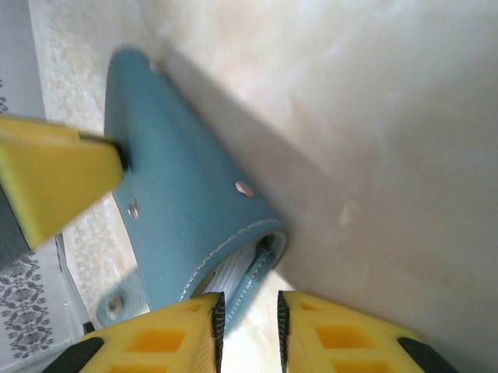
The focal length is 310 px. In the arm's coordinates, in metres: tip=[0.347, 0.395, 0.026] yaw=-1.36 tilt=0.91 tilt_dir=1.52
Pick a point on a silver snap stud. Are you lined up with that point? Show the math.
Silver snap stud: at (243, 189)
Spot straight below the gripper: (278, 291)
Error right in the picture ≈ -0.007 m
Error up in the picture ≈ 0.035 m
Picture right, in the arm's axes = (cos(yaw), sin(yaw)) = (cos(-1.36), sin(-1.36)) = (0.209, -0.978)
Picture up, in the arm's axes = (-sin(yaw), cos(yaw)) = (0.978, 0.209)
Move = error right × picture right + error up × picture up = -0.007 × (0.209, -0.978) + 0.035 × (0.978, 0.209) = (0.033, 0.014) m
Target = tip + move = (0.347, 0.395) + (0.033, 0.014) = (0.380, 0.409) m
Length of the move = √(0.033² + 0.014²) = 0.036 m
Lined up (within 0.02 m)? 0.036 ≥ 0.02, so no
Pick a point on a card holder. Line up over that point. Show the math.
Card holder: at (180, 179)
Spot straight below the gripper: (278, 291)
Error right in the picture ≈ -0.023 m
Error up in the picture ≈ 0.038 m
Picture right, in the arm's axes = (cos(yaw), sin(yaw)) = (cos(-1.36), sin(-1.36)) = (0.209, -0.978)
Picture up, in the arm's axes = (-sin(yaw), cos(yaw)) = (0.978, 0.209)
Move = error right × picture right + error up × picture up = -0.023 × (0.209, -0.978) + 0.038 × (0.978, 0.209) = (0.032, 0.030) m
Target = tip + move = (0.347, 0.395) + (0.032, 0.030) = (0.379, 0.425) m
Length of the move = √(0.032² + 0.030²) = 0.044 m
Lined up already (within 0.02 m)? 0.044 ≥ 0.02, so no
